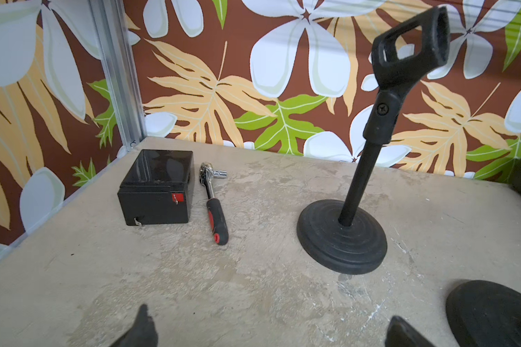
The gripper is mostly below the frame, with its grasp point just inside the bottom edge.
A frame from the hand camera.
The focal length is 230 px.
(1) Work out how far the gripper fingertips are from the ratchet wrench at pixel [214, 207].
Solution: Approximately 8.5 inches
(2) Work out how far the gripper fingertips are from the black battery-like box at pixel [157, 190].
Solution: Approximately 8.7 inches
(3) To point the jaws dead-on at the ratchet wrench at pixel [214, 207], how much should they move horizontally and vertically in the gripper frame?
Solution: Left 3.0 inches, then down 2.0 inches
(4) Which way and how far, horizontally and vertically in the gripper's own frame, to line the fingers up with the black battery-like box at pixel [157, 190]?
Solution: Left 5.2 inches, then down 0.8 inches
